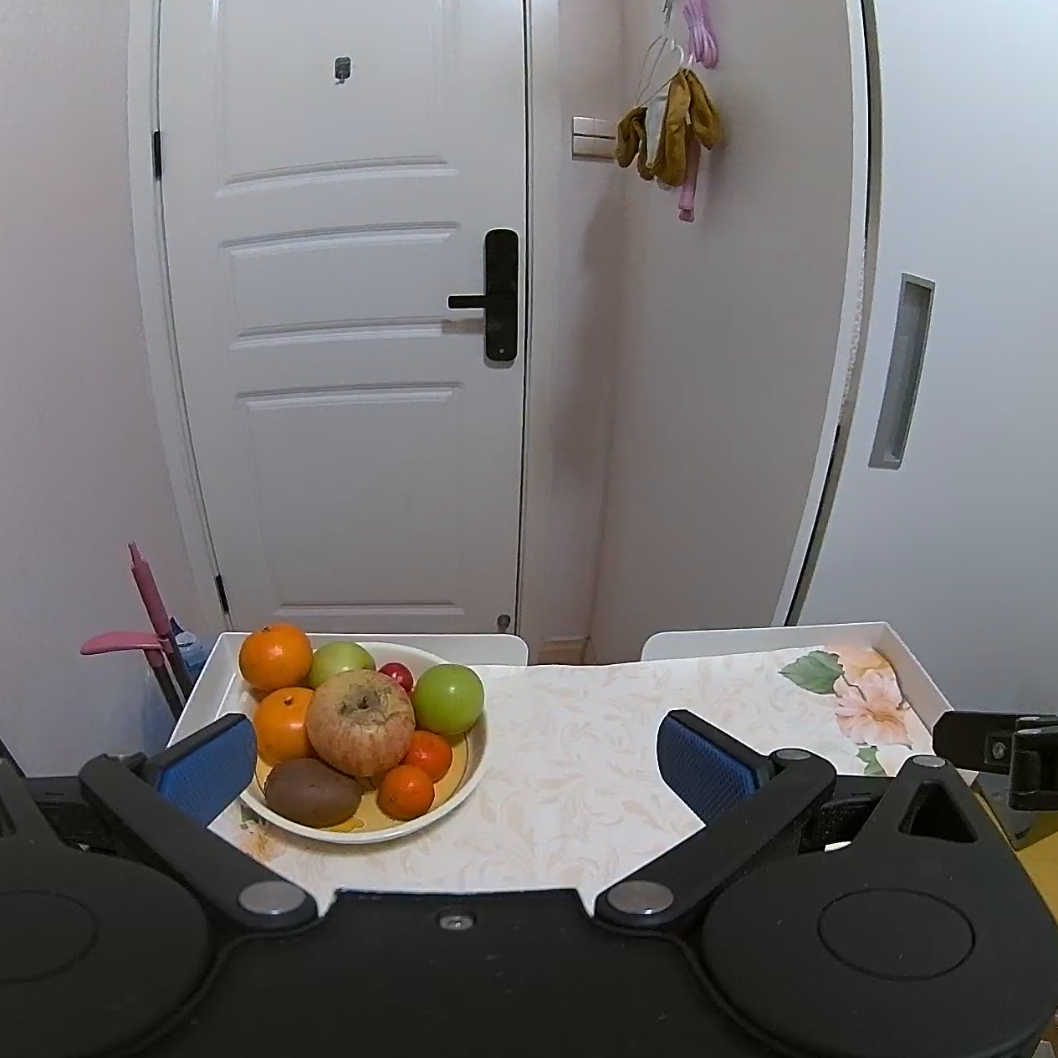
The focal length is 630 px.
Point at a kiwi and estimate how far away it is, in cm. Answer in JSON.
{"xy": [313, 793], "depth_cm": 39.1}
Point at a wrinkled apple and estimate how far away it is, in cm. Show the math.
Pixel: (361, 722)
Opposite edges: (311, 699), (409, 745)
Apparent size = sqrt((409 - 311)**2 + (745 - 699)**2) = 108 px
Actual size ~ 7.1 cm
Distance = focal length * actual size / apparent size = 630 * 7.1 / 108 = 41.4 cm
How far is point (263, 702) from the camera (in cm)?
44.8
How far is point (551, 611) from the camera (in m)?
1.615
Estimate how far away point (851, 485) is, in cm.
54.5
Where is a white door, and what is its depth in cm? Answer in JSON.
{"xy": [340, 333], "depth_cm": 123.7}
